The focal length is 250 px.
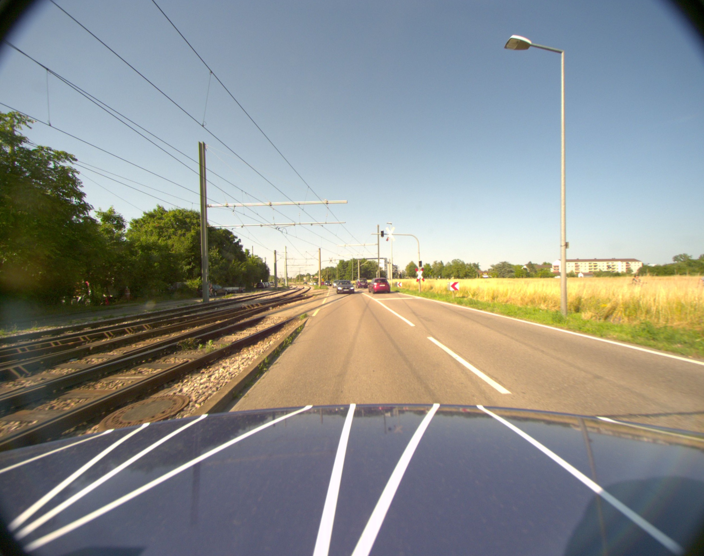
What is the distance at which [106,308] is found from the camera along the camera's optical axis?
1848cm

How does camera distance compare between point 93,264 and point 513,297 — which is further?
point 93,264

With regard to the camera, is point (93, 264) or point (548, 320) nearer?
point (548, 320)

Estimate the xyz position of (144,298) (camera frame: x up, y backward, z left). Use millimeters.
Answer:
(-1610, -22343, 18911)

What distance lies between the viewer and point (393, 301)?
54.1ft

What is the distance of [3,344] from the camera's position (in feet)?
22.7

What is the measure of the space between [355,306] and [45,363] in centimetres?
1132

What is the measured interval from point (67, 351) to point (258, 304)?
1131 centimetres

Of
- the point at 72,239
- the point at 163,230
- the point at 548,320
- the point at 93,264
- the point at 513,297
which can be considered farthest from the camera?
the point at 163,230

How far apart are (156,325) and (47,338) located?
2786 mm

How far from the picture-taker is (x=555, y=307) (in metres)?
9.49

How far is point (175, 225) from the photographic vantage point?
36782mm

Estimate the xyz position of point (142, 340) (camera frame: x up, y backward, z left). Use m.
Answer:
(-1.74, -7.27, 6.20)

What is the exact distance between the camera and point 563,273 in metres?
7.56

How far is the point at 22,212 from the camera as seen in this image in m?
10.7

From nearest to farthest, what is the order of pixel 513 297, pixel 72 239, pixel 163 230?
pixel 513 297 < pixel 72 239 < pixel 163 230

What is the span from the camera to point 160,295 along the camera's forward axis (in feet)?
79.7

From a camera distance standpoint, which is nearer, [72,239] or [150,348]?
[150,348]

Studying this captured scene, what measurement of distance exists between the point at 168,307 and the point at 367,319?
16.4 meters

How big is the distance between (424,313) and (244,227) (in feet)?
50.0

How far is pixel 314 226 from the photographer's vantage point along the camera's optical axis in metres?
18.8

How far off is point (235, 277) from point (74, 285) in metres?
24.8

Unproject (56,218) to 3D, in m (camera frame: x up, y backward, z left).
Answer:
(3.17, -12.57, 15.08)
